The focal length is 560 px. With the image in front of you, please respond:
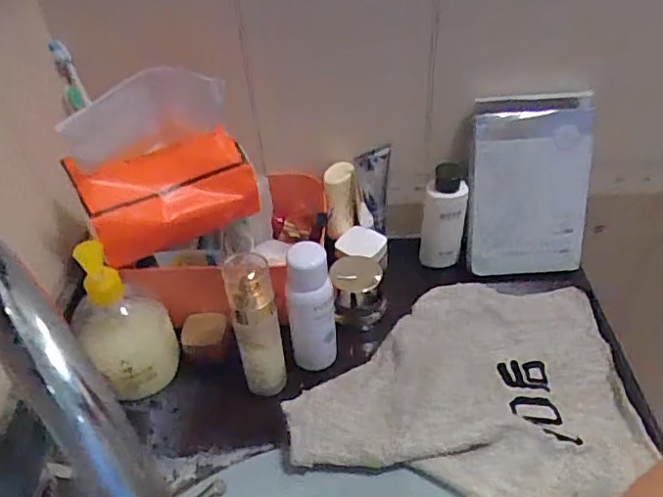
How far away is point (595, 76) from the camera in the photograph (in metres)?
0.58

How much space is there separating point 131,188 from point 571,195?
464mm

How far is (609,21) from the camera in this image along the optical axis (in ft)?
1.77

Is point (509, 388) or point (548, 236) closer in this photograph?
point (509, 388)

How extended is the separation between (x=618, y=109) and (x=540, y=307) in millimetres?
223

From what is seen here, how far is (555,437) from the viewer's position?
46.8 cm

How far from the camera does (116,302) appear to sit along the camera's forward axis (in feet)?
1.69

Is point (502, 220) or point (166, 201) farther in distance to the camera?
point (502, 220)

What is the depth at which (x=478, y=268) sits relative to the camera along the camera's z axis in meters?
0.66

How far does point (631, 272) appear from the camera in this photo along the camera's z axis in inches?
29.26

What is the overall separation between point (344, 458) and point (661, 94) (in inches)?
19.07

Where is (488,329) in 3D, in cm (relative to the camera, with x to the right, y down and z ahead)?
(16.3, 8.4, 58.3)

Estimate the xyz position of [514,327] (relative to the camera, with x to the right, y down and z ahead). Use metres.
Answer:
(0.192, 0.083, 0.587)

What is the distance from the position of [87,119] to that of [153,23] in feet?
0.47

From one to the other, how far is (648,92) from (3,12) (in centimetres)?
62.4

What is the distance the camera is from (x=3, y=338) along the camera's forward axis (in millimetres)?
195

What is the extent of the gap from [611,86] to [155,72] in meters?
0.44

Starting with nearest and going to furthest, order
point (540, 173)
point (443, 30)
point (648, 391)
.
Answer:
point (443, 30), point (540, 173), point (648, 391)

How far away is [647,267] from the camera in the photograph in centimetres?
73.8

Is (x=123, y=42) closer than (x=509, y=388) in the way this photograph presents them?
No

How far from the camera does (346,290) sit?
58.8cm

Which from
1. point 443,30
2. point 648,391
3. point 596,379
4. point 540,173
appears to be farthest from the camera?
point 648,391

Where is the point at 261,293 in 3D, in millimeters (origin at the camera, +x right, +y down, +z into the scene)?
(-58, 38, 470)
